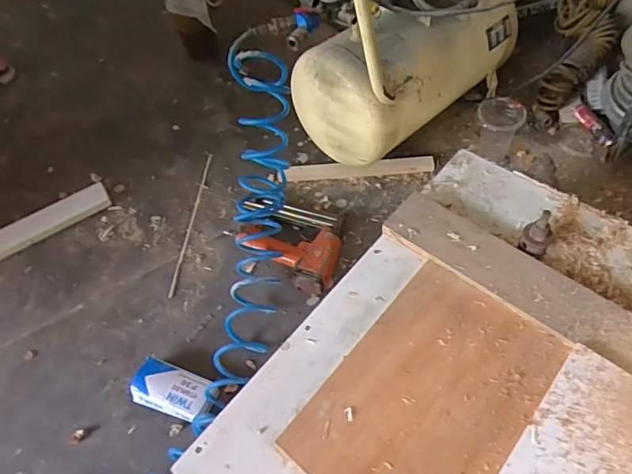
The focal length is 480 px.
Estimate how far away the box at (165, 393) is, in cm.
75.7
